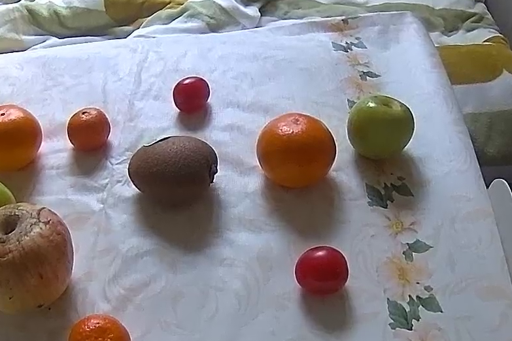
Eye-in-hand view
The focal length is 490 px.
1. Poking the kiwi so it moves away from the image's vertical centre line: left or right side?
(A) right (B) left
A
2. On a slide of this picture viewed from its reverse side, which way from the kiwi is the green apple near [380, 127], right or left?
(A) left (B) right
A
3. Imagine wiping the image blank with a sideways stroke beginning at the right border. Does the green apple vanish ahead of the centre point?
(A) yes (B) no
A
